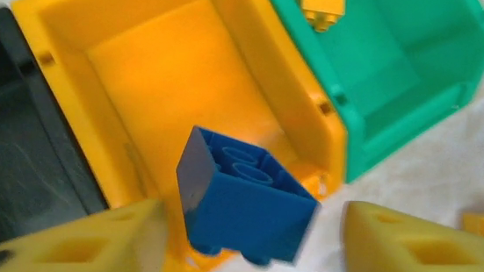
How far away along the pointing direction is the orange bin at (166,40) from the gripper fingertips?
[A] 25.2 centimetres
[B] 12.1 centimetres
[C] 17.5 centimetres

C

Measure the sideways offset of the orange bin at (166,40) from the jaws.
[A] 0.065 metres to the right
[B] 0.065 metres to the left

B

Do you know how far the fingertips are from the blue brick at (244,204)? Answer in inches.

0.5 inches

